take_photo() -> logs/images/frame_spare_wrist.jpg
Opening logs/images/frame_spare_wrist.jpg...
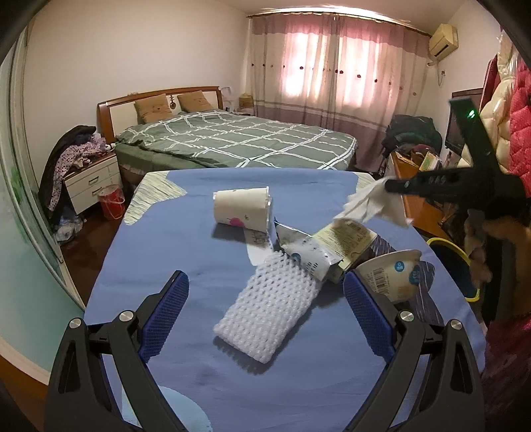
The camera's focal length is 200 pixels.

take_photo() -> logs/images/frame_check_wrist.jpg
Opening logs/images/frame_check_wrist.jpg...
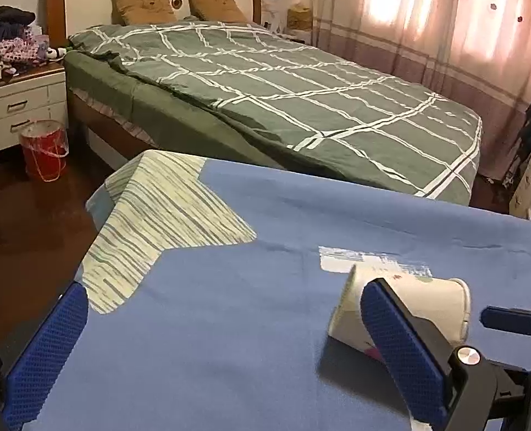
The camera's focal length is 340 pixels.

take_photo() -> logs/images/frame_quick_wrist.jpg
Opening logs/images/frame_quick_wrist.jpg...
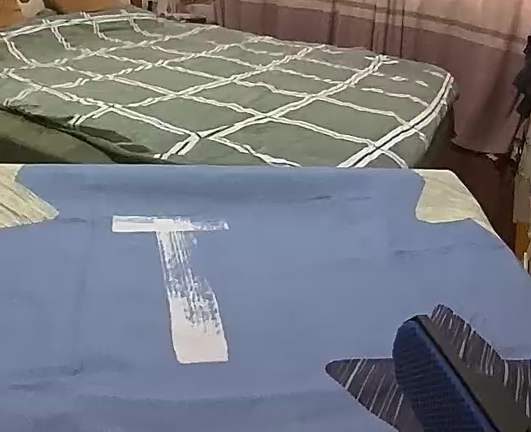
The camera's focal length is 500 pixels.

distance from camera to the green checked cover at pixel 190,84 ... 170 centimetres
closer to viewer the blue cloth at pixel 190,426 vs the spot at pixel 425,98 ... the blue cloth at pixel 190,426
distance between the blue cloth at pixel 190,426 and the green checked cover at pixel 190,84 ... 153 centimetres
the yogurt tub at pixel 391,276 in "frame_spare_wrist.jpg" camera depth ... 19 centimetres
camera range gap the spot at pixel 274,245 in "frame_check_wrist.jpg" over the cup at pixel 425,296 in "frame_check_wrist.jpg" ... 9 centimetres
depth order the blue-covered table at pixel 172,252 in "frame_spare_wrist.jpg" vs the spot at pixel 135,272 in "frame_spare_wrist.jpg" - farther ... the blue-covered table at pixel 172,252 in "frame_spare_wrist.jpg"
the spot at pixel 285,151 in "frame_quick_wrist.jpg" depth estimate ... 118 centimetres
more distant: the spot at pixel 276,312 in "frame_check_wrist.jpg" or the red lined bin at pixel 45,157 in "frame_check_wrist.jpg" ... the red lined bin at pixel 45,157 in "frame_check_wrist.jpg"
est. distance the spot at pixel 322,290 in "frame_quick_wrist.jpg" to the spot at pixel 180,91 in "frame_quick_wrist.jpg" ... 128 centimetres
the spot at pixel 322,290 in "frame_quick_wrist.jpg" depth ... 45 centimetres
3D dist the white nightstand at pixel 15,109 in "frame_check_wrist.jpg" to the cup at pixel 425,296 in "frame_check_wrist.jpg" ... 183 centimetres
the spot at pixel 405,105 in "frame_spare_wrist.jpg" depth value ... 211 centimetres
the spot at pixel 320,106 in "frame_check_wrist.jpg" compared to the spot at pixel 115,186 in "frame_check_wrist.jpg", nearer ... the spot at pixel 115,186 in "frame_check_wrist.jpg"
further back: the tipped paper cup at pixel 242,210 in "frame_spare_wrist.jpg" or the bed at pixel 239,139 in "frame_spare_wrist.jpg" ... the bed
